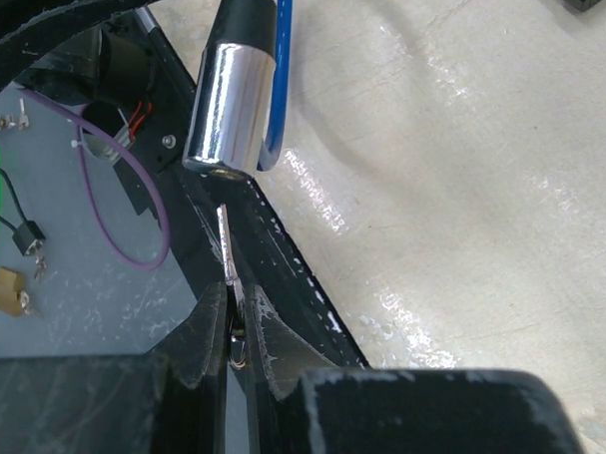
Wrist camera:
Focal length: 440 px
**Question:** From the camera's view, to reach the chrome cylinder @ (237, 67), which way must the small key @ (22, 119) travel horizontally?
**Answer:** right

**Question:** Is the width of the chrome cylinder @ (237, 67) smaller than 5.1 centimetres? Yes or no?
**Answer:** yes

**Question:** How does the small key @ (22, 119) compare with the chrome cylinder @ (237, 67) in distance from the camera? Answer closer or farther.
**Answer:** farther

